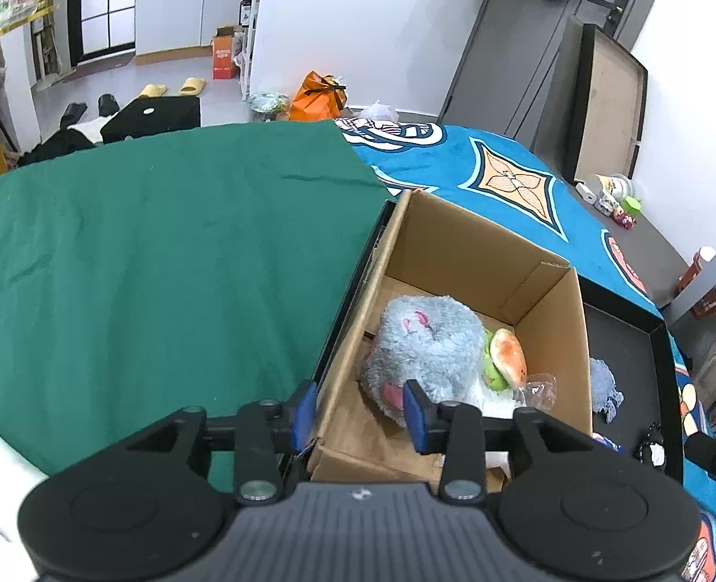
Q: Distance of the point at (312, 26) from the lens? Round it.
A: 109 cm
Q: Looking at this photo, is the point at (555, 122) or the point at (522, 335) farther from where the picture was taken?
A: the point at (555, 122)
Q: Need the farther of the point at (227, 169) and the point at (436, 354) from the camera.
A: the point at (227, 169)
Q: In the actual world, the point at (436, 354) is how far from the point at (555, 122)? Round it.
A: 71 cm
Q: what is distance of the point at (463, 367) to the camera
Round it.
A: 19 cm
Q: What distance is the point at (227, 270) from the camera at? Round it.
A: 30 cm
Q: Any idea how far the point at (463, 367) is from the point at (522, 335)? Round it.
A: 12 cm
